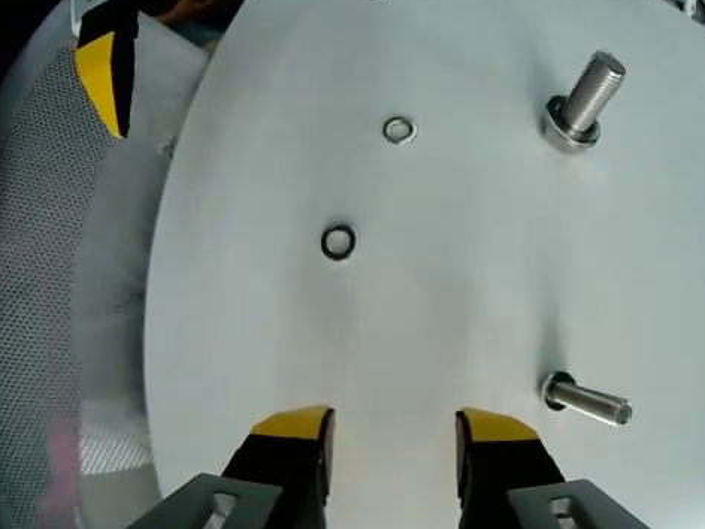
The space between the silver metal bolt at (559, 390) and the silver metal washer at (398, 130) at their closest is 14 cm.
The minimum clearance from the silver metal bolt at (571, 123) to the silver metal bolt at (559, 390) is 12 cm.
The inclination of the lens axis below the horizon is 74°.
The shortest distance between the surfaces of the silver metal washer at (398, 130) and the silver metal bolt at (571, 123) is 7 cm.
